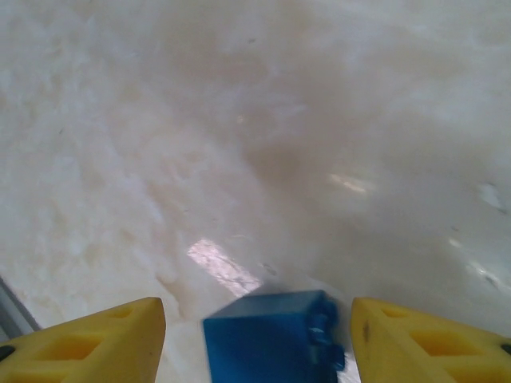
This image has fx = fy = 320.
how far left or right do the fingers have to go to be in line with the blue lego at (272,338)
(Unit: centimetres) Answer in a sentence. The horizontal offset in the image from the tool tip to the blue lego at (272,338) is 0.5 centimetres right.
Along the viewing direction, how far away is the blue lego at (272,338) in centimetres? Answer in a sentence. Seen from the camera, the blue lego at (272,338) lies at a depth of 10.2 centimetres.
wrist camera vertical offset from the tool axis to the blue lego at (272,338)
(Unit: centimetres) Answer in a sentence. In the end effector frame, the vertical misalignment between the approach axis and the blue lego at (272,338) is 1.4 centimetres down.
